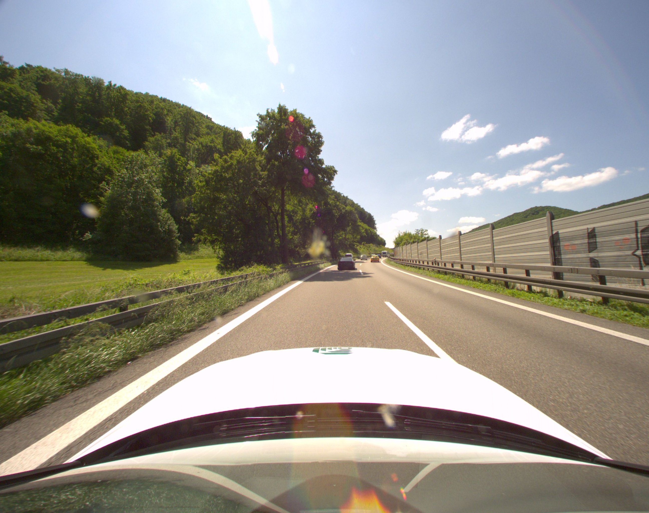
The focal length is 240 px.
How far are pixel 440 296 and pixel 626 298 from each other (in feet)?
14.5

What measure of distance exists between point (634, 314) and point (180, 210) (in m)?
68.5

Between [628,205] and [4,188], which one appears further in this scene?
[4,188]

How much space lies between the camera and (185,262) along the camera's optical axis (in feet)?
134

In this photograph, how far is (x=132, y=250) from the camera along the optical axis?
34.4 metres

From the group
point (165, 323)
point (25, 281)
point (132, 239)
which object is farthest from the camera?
point (132, 239)

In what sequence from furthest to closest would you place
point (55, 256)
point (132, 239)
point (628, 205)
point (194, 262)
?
point (194, 262) > point (132, 239) > point (55, 256) > point (628, 205)

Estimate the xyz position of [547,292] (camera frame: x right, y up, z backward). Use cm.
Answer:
(813, -137, -903)

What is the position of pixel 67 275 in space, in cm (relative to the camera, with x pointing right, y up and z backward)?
(-2512, -195, -2330)

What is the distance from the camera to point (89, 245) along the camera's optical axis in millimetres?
39553

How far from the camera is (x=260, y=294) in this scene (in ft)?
31.5

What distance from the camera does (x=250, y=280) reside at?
885 cm

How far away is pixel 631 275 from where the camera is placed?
5932 mm

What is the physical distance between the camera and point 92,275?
24.2 m

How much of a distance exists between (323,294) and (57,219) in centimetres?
5342

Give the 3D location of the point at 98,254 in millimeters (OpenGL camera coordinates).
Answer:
(-32020, 54, -33648)

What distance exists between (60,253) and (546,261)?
47453 mm

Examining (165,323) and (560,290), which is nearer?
(165,323)

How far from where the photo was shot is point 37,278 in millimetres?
21197

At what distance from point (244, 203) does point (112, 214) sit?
23.8 metres

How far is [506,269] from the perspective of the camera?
10732 mm

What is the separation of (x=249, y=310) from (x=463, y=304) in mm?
6491
